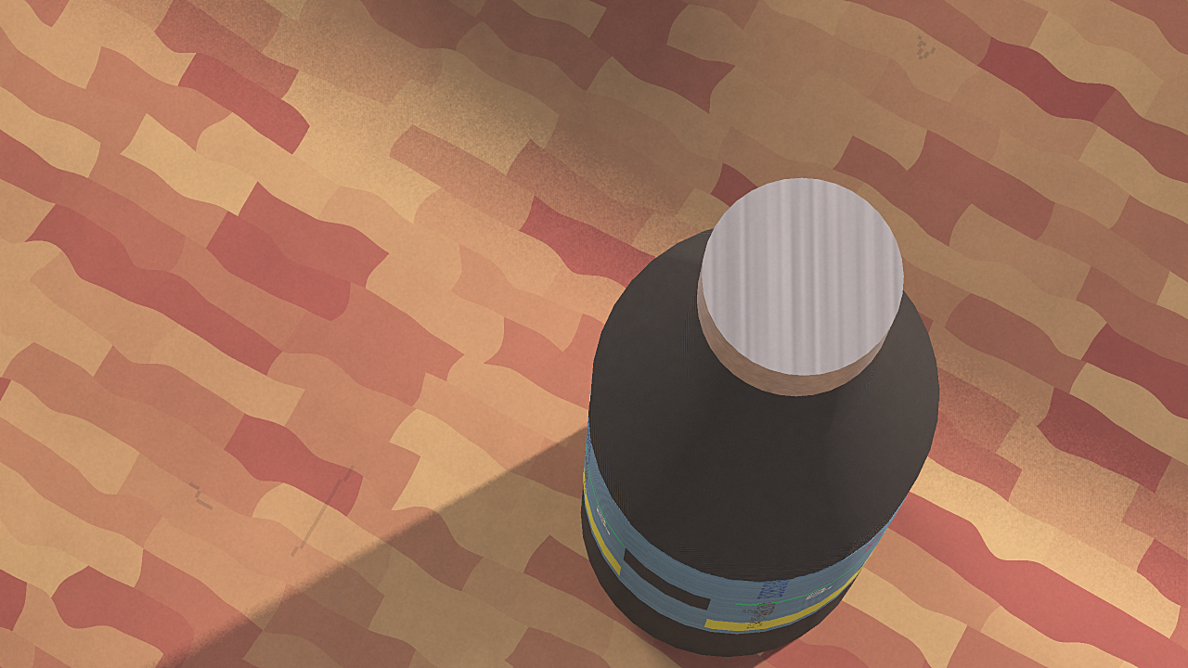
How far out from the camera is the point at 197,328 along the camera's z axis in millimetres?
805

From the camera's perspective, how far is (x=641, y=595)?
74.8cm

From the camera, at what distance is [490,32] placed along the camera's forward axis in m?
0.819

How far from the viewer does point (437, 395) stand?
0.803 meters

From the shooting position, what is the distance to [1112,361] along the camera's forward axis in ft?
2.648

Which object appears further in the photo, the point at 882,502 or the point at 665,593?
the point at 665,593

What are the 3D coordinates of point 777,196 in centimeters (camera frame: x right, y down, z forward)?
(2.7, -2.1, 57.5)

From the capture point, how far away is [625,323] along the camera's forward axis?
0.655 metres

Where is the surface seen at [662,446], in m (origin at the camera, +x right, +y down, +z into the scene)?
(0.011, 0.019, 0.642)

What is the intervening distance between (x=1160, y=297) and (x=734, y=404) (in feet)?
0.742

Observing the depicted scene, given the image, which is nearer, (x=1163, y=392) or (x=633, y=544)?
(x=633, y=544)

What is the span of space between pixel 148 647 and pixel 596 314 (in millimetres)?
115

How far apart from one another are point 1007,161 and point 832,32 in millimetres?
46

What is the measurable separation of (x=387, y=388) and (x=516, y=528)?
40 millimetres

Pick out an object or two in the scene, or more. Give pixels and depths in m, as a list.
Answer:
- bottle (755, 420): 0.610 m

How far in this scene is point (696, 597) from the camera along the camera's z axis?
2.338ft

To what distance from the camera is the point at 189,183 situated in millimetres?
812

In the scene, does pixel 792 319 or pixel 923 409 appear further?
pixel 923 409
